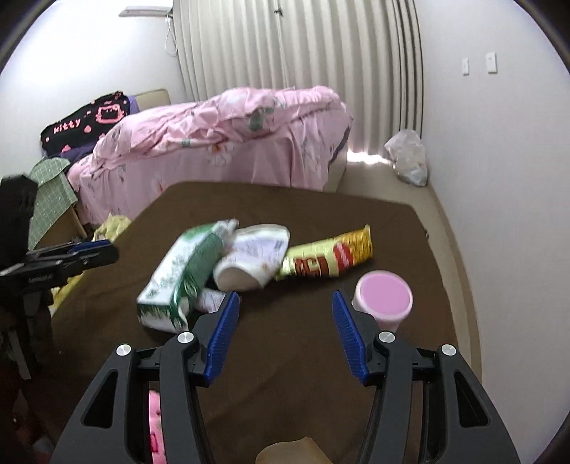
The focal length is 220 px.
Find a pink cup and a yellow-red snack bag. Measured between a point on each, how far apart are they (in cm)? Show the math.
Pink cup: pixel (383, 297), depth ≈ 15.7 cm
Yellow-red snack bag: pixel (327, 259), depth ≈ 24.8 cm
Difference across the image ≈ 3.7 cm
Depth difference = 24.8 − 15.7 = 9.1 cm
Straight-line distance = √(difference across the image² + depth difference²) = √(3.7² + 9.1²) = 9.8 cm
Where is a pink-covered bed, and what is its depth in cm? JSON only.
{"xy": [221, 143], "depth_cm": 51.5}
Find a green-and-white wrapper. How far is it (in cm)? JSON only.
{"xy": [177, 274], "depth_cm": 19.7}
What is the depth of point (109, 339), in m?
0.175
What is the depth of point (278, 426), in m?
0.130
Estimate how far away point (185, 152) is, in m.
0.563
